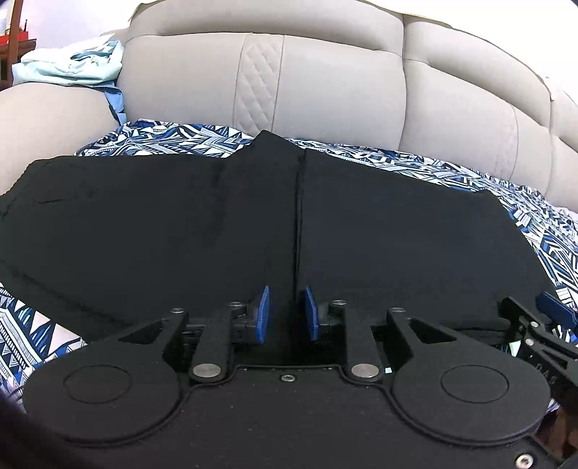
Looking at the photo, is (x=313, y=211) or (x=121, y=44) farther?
(x=121, y=44)

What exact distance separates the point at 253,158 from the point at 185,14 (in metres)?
0.493

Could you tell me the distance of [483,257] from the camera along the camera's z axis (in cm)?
20.7

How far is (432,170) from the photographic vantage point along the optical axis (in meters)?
0.443

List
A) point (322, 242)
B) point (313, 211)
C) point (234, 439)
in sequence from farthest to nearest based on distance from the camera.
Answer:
point (313, 211) → point (322, 242) → point (234, 439)

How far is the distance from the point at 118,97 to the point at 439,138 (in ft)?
2.499

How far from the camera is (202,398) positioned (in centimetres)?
5.0

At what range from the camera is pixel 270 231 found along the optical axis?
202 mm

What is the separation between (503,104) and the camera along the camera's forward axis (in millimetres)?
514

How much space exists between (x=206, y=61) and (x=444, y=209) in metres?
0.523

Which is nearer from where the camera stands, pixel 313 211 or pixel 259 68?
pixel 313 211

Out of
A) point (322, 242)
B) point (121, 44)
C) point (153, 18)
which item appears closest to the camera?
point (322, 242)

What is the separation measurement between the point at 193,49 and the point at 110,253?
508 millimetres

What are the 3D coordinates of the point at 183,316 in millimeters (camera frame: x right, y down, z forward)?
(-37, 32, 88)

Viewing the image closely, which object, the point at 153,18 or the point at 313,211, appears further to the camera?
the point at 153,18

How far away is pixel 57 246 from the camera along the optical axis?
0.554 ft

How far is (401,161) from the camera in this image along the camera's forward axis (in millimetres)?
462

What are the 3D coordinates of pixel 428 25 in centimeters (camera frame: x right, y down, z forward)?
(36.7, -51.9, 47.5)

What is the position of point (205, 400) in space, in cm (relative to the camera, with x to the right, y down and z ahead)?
(-1.8, 3.9, 4.9)

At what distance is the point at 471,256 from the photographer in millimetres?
207

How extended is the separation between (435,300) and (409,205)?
0.117 metres

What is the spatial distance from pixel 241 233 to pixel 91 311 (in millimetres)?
126

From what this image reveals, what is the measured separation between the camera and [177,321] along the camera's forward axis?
8.4 centimetres
